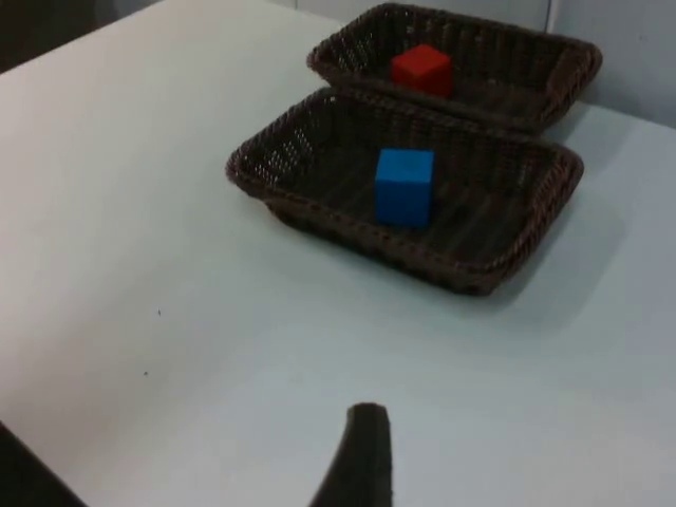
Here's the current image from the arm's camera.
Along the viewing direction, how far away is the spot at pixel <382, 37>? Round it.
0.82 m.
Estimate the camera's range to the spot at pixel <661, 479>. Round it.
0.42 m.
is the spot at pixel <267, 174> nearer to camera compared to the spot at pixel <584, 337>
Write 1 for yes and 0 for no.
0
